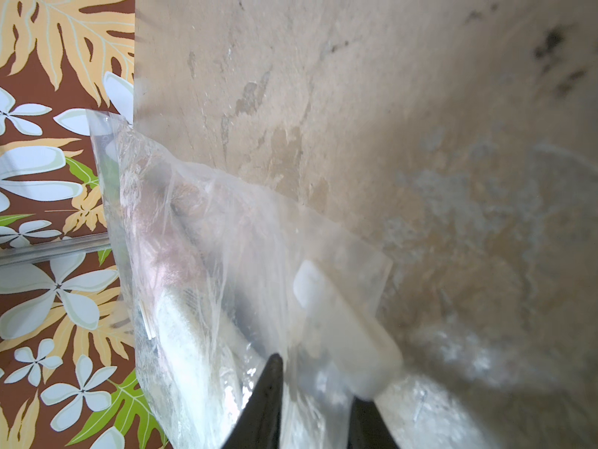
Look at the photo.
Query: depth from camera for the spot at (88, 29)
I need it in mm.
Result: Around 344 mm
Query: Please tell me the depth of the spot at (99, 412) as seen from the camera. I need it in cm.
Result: Around 67.1 cm
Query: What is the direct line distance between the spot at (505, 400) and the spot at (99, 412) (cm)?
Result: Around 92.7 cm
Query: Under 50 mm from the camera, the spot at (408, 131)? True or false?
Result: False
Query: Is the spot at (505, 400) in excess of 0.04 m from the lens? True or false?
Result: True
